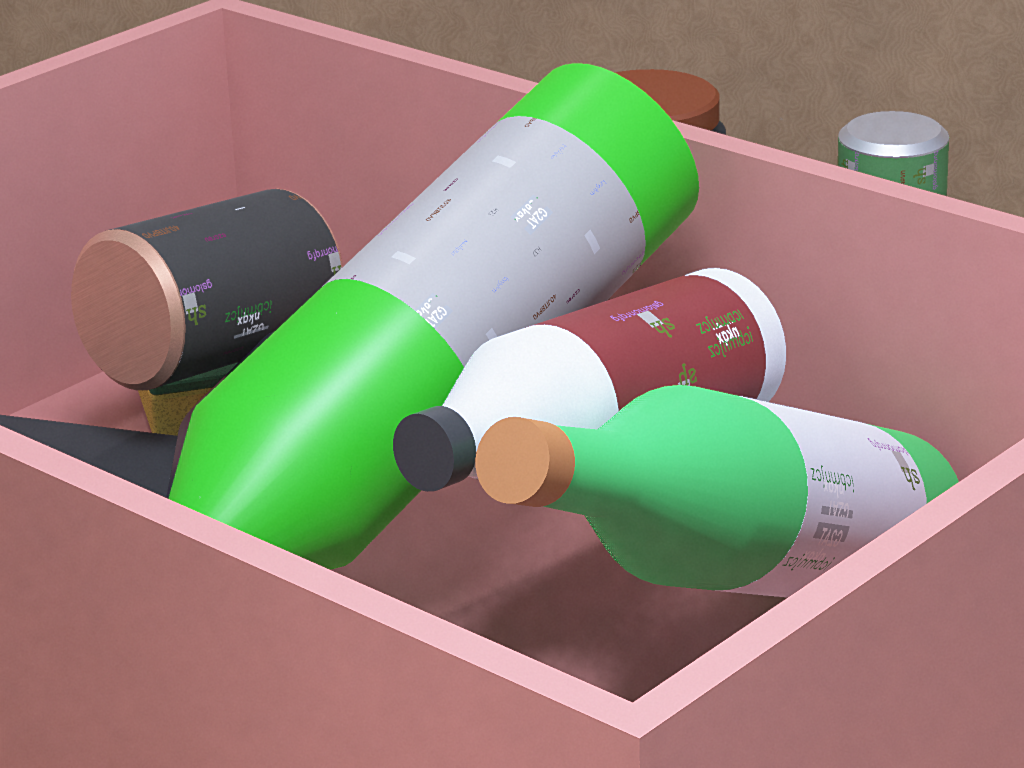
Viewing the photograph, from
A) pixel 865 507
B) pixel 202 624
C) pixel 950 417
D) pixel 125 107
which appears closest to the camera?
pixel 202 624

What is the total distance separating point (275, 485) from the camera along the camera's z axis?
1.099 metres

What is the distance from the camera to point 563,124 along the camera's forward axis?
120.1 cm

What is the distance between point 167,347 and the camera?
1.261 meters

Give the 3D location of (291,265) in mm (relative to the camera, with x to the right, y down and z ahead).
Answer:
(-101, -54, 1305)

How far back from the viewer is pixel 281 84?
1.443 m

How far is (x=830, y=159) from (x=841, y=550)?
25.96 inches

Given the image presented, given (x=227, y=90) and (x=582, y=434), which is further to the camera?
(x=227, y=90)

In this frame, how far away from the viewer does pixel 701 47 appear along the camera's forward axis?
5.703 ft

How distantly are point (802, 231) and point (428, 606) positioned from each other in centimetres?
23.1

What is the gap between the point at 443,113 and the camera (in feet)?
4.498

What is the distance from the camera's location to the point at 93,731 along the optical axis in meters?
1.046

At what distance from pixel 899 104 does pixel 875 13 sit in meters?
0.058

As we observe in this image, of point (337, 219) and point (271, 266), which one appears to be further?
point (337, 219)

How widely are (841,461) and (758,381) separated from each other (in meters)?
0.073

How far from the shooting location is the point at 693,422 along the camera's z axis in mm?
1048

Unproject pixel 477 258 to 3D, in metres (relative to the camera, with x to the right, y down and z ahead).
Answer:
(-0.014, -0.051, 1.157)

